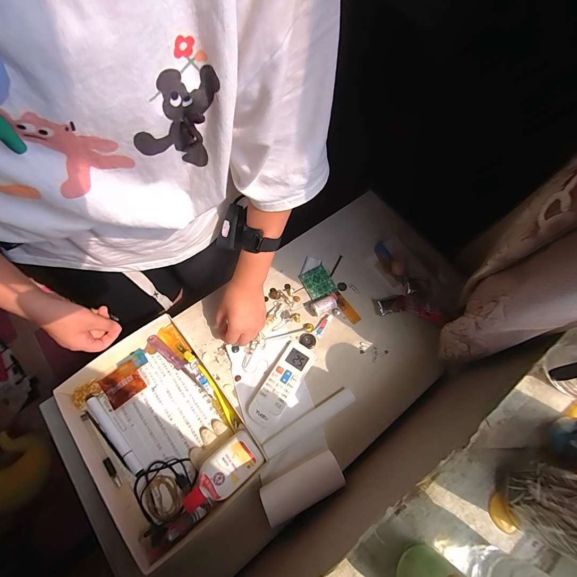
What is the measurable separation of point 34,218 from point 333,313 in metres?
0.470

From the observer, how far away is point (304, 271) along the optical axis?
2.061ft

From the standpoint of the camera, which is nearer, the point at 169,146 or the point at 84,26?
the point at 84,26

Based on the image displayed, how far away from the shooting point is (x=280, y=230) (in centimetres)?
43.6

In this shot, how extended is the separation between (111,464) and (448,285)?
0.690 meters

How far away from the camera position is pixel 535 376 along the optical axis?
37.4 cm

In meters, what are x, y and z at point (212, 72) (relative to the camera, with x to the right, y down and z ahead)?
(-0.052, -0.148, 0.205)

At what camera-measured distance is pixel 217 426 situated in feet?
1.640

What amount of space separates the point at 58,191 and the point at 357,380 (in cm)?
50.3

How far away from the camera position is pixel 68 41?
0.526 feet

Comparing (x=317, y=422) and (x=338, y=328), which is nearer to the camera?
(x=317, y=422)

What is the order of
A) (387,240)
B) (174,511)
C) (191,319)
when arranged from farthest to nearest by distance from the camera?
1. (387,240)
2. (191,319)
3. (174,511)

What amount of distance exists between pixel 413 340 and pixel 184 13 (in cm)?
56.8

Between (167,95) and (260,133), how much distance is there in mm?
86

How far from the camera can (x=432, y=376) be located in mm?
550

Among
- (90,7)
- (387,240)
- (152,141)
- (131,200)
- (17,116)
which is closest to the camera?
(90,7)

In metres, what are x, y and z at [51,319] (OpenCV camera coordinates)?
(-0.316, 0.041, 0.398)

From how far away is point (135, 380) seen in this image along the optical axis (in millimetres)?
522

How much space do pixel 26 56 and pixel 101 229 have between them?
8.83 inches

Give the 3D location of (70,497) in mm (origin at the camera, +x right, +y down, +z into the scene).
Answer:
(-494, 473, 676)

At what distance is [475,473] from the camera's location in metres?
0.327

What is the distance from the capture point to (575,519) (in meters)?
0.247

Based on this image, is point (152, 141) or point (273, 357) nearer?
point (152, 141)
